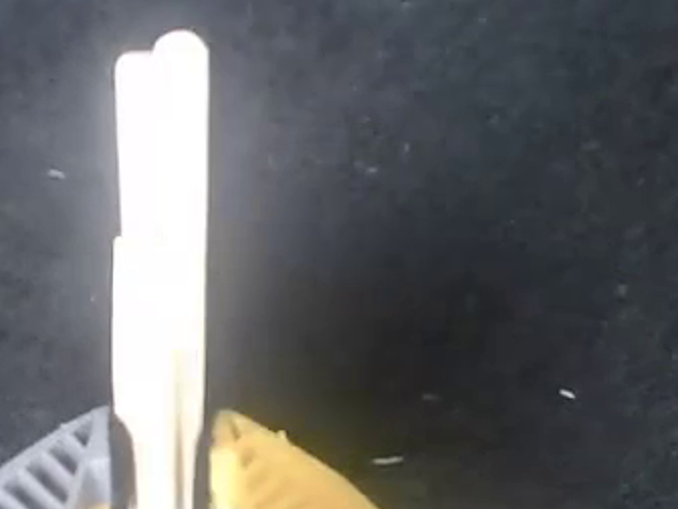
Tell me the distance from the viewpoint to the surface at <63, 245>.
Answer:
10.6 centimetres
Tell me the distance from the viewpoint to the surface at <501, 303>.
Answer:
11.6 centimetres
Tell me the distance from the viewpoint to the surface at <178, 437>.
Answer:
11.4 centimetres
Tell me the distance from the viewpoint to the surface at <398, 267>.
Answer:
11.2 centimetres
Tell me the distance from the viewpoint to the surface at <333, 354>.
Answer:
11.6 centimetres
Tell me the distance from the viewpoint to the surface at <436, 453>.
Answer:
12.4 centimetres
